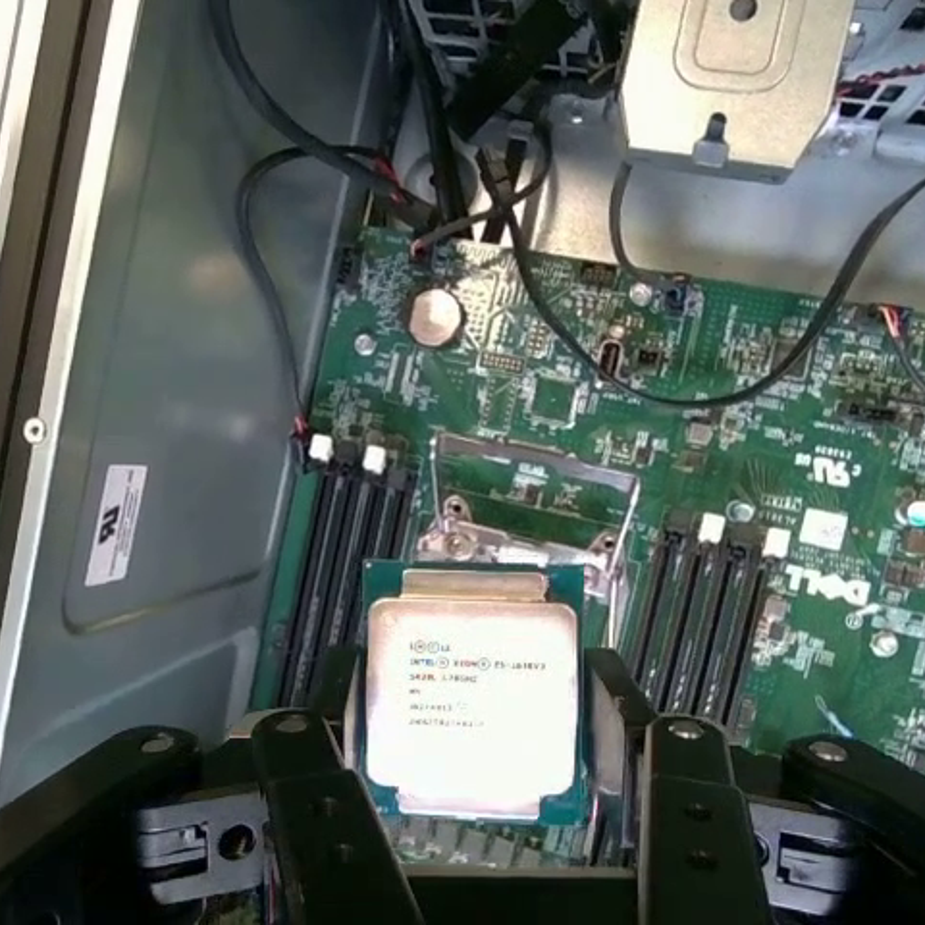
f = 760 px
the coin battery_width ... 0.021 m
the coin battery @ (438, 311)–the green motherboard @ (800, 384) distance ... 0.128 m
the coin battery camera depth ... 0.279 m
